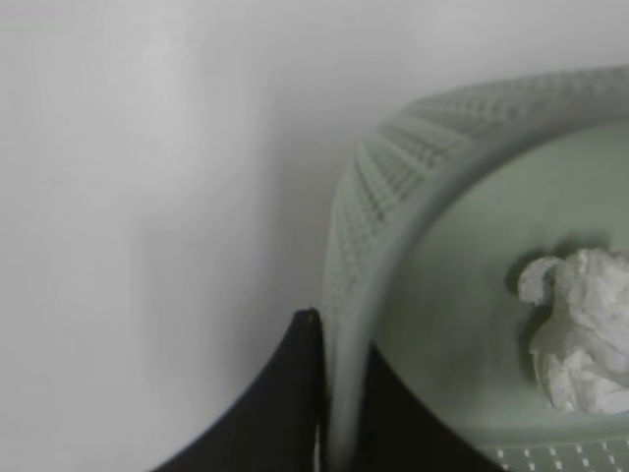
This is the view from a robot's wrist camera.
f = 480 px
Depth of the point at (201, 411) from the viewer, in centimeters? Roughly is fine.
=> Looking through the camera, the point at (201, 411) is about 22 centimeters away.
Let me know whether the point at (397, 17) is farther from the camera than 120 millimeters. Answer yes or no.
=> yes
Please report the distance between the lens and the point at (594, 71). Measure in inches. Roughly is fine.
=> The camera is separated from the point at (594, 71) by 7 inches.
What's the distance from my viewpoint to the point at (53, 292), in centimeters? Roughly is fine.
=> Along the camera's viewing axis, the point at (53, 292) is 20 centimeters out.
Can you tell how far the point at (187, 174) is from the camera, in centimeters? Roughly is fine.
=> The camera is separated from the point at (187, 174) by 19 centimeters.
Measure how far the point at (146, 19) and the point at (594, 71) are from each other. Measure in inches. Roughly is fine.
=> The 3D distance between the point at (146, 19) and the point at (594, 71) comes to 7 inches.
